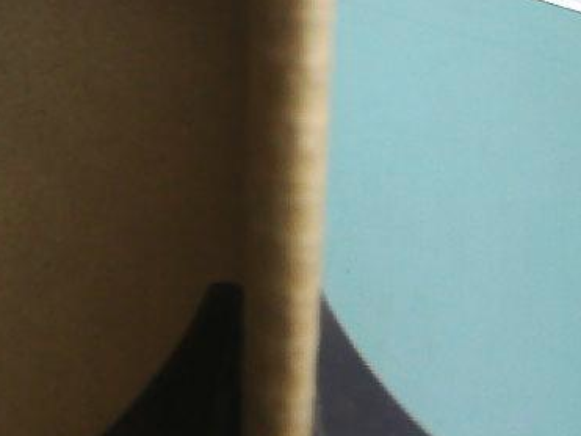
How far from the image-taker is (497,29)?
0.58 meters

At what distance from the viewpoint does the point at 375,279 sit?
0.47 meters

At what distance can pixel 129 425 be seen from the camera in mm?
81

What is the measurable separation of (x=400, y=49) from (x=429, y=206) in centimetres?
11.7

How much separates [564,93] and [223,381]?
54.3 centimetres

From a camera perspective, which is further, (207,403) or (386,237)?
(386,237)

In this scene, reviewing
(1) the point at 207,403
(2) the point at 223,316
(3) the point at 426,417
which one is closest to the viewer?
(1) the point at 207,403

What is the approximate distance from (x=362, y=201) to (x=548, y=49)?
0.22 metres

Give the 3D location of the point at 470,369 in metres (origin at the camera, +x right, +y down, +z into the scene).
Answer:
(0.106, 0.088, 0.476)

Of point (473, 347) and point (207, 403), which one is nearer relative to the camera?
point (207, 403)

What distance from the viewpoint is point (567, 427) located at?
1.596 feet

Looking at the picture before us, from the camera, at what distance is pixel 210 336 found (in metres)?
0.10

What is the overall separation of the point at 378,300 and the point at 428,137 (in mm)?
123

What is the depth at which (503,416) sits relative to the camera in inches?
18.65

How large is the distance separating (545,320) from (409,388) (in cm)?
10.9

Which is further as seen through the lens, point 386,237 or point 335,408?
point 386,237

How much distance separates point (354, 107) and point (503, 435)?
0.708 feet

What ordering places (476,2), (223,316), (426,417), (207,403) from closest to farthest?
(207,403)
(223,316)
(426,417)
(476,2)

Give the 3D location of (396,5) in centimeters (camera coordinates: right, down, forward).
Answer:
(7.8, -15.4, 55.4)

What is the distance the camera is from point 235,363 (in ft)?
0.32

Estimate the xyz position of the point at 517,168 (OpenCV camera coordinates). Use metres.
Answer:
(0.156, -0.034, 0.540)

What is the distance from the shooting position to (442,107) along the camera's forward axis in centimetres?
53.6

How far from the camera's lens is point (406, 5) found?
557 mm
